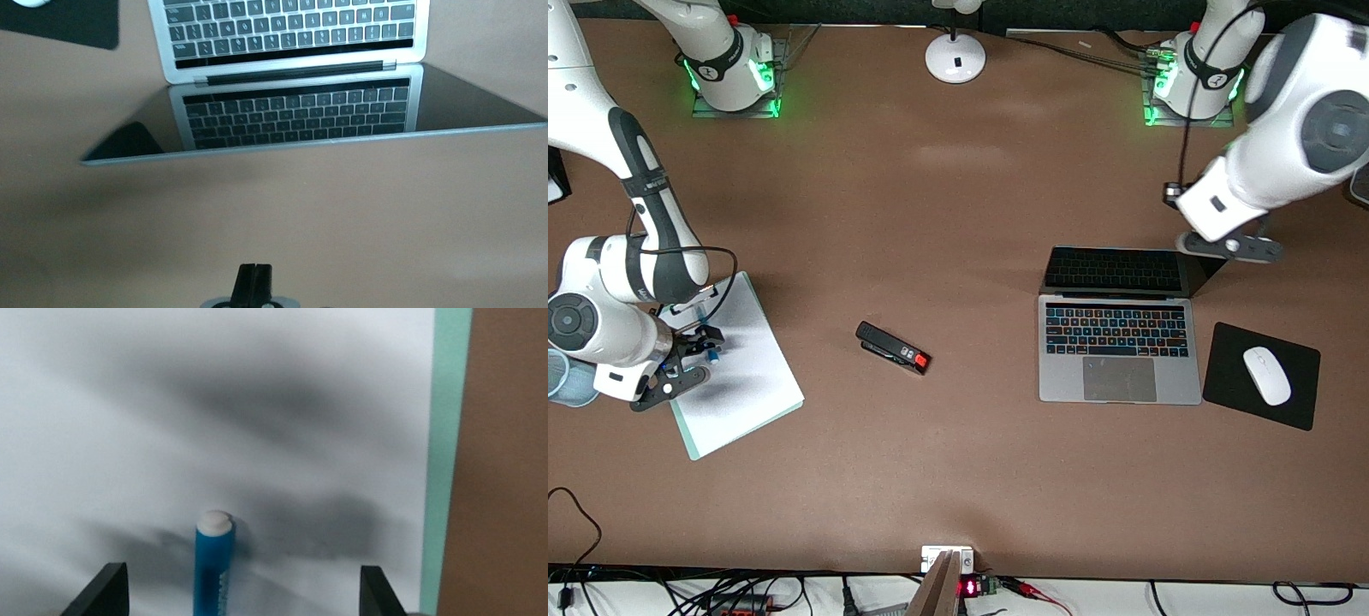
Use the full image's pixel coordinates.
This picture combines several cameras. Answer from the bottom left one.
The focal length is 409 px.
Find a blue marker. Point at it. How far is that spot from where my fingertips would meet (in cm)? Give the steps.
Where the fingertips would meet: pixel (248, 576), depth ≈ 16.4 cm
Blue marker: pixel (213, 594), depth ≈ 18.0 cm
Ahead = object depth - fingertip depth = 18.0 - 16.4 = 1.6 cm
Right of the fingertips ≈ -1.7 cm
Down from the fingertips ≈ 1.4 cm
Total distance = sqrt(ahead^2 + right^2 + down^2) = sqrt(1.6^2 + (-1.7)^2 + 1.4^2) = 2.7 cm
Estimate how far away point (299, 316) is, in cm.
16.2
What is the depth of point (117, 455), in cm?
17.7
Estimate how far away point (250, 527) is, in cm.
18.4
